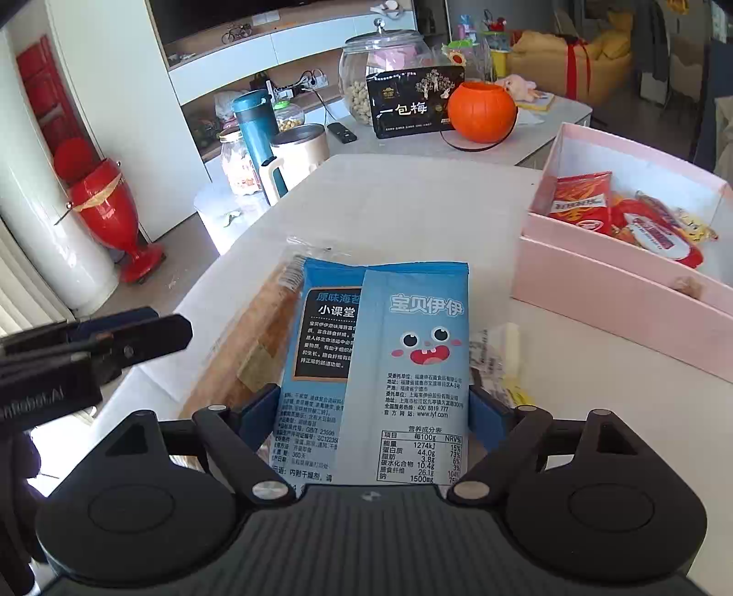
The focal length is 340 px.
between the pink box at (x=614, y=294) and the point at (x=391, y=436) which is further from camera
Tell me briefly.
The pink box at (x=614, y=294) lies farther out.
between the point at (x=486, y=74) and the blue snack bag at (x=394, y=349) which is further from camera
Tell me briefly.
The point at (x=486, y=74) lies farther out.
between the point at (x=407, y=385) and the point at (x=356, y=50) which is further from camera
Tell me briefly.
The point at (x=356, y=50) lies farther out.
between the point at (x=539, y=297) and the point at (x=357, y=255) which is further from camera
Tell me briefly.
The point at (x=357, y=255) lies farther out.
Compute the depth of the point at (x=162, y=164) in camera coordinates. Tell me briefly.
Maybe 131.4 cm.
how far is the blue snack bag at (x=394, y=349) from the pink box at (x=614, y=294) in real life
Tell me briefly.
I'd say 14.0 cm.
